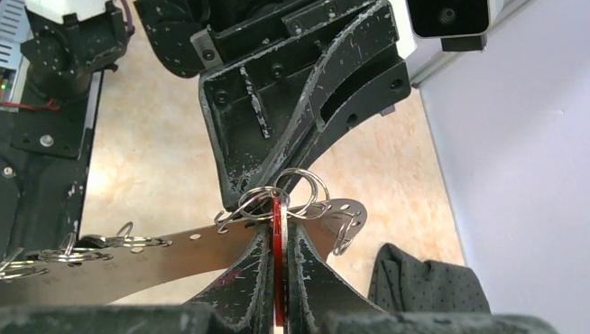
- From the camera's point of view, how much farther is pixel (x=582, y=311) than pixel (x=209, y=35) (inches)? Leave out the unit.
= 17.2
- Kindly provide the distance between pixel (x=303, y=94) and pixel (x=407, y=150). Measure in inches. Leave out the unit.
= 28.4
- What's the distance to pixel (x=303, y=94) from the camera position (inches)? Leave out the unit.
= 6.6
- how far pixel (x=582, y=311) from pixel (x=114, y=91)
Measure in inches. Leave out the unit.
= 31.7
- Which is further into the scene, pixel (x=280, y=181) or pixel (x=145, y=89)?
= pixel (x=145, y=89)
